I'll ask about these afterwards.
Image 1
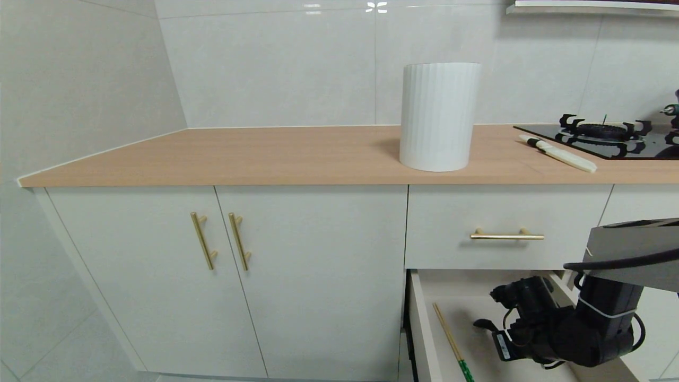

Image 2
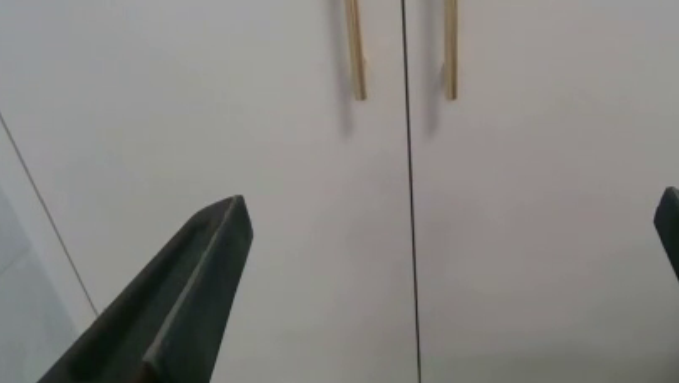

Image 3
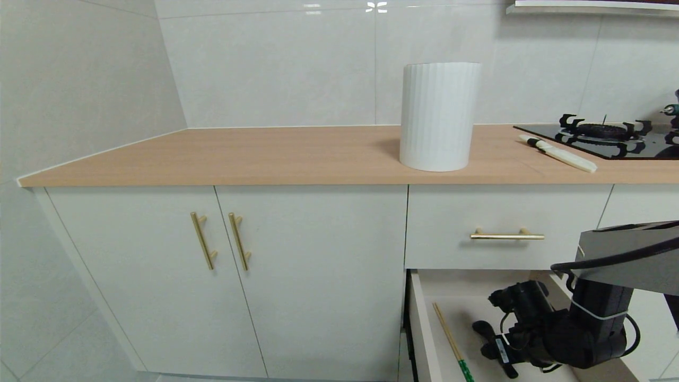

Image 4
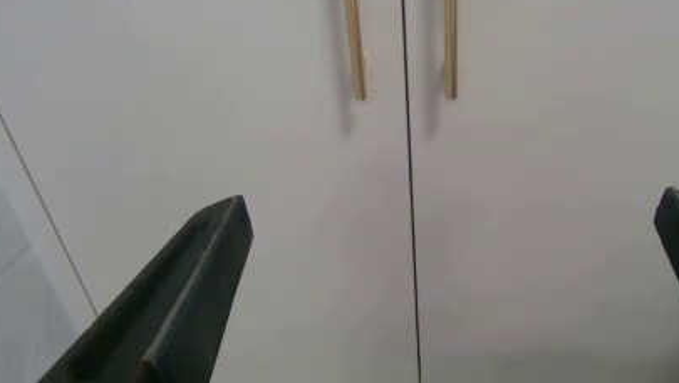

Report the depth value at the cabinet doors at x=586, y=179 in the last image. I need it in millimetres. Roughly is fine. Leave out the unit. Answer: 515
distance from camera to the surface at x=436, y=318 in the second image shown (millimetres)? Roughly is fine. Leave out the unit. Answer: 635
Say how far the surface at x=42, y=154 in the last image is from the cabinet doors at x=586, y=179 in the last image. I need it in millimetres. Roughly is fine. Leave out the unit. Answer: 525
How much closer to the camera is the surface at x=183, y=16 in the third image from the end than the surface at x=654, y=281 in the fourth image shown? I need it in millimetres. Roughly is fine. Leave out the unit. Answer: 94
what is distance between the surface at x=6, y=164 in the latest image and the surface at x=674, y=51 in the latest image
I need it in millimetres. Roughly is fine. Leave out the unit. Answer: 626
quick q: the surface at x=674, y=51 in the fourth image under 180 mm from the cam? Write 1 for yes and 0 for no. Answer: 0
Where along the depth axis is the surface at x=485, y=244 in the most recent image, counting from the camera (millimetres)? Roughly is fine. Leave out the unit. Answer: 570
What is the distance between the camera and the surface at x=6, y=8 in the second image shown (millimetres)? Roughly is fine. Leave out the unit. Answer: 493
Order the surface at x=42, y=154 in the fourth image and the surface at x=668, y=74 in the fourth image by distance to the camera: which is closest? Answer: surface at x=668, y=74 in the fourth image
